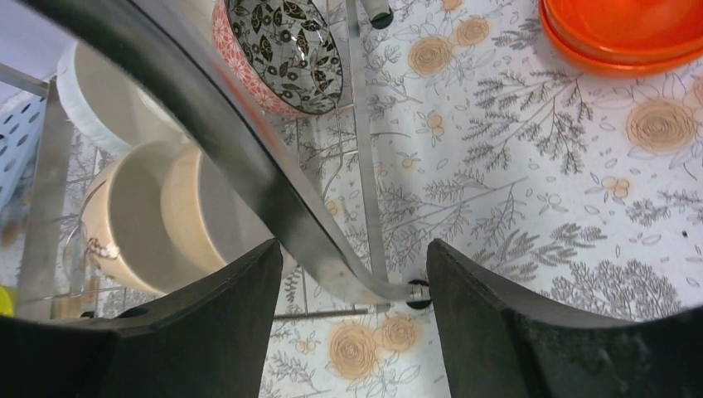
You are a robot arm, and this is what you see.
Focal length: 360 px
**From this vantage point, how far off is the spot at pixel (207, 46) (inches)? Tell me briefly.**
3.3 in.

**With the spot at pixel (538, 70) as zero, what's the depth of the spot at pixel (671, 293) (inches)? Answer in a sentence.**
My estimate is -2.4 in.

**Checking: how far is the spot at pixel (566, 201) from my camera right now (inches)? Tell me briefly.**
10.1 in.

